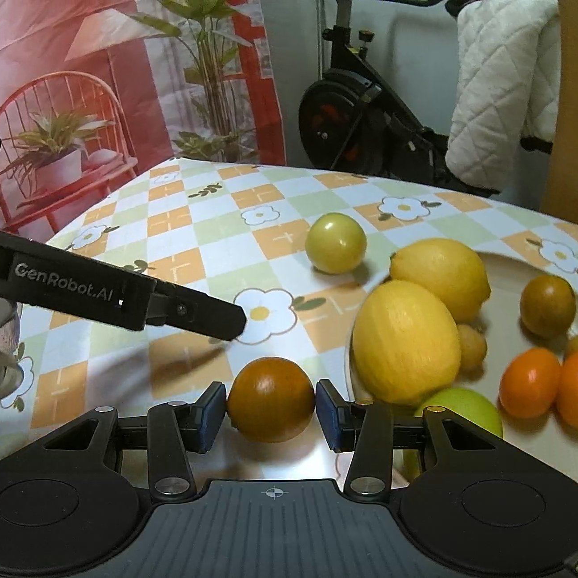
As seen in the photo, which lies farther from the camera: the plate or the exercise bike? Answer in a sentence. I think the exercise bike.
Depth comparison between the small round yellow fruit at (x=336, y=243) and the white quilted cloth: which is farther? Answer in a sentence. The white quilted cloth sits farther back.
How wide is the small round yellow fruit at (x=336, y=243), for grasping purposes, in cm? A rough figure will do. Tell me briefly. 5 cm or so.
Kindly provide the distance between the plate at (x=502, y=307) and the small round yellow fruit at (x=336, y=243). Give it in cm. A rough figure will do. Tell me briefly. Straight line: 13 cm.
